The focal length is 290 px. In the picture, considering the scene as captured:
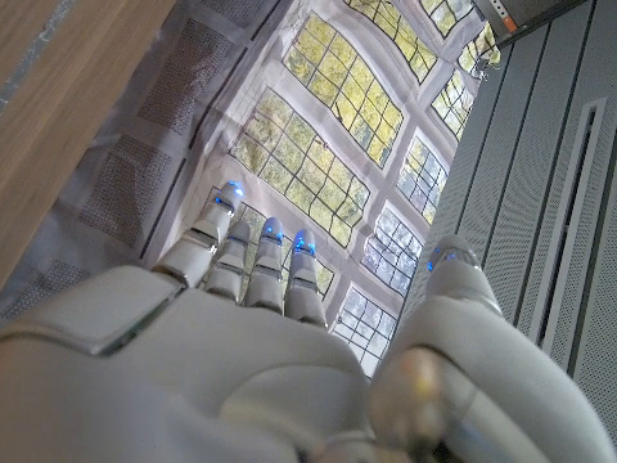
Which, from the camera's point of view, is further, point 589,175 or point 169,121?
point 589,175

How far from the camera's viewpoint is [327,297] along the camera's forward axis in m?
0.681

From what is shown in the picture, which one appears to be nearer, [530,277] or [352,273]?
[352,273]

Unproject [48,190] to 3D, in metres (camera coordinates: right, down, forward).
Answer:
(-0.400, -0.057, 0.418)

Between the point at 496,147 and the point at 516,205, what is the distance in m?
0.402

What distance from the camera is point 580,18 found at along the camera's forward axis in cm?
163.4

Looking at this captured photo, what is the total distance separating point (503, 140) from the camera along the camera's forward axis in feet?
5.524

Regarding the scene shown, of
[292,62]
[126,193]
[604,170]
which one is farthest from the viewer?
[604,170]

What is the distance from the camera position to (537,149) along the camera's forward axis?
1.504 m

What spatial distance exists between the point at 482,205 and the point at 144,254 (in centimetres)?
166.4

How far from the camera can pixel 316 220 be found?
654 millimetres

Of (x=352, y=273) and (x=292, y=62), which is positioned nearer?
(x=292, y=62)

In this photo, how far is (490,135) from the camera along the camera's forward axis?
5.815 feet

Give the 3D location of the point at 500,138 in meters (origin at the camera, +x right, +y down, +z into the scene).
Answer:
(1.082, -0.485, 1.704)

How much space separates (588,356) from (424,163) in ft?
2.840

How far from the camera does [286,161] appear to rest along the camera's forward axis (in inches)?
23.66

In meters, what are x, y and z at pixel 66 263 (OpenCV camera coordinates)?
(-0.425, 0.051, 0.474)

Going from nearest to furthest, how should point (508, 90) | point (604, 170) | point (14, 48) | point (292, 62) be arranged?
1. point (14, 48)
2. point (292, 62)
3. point (604, 170)
4. point (508, 90)

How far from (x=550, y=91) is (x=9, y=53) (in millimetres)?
2093

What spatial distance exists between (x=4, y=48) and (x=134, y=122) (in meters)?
0.297

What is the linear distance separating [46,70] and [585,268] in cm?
160.0

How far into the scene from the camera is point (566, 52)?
1.620m

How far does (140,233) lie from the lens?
1.646 feet
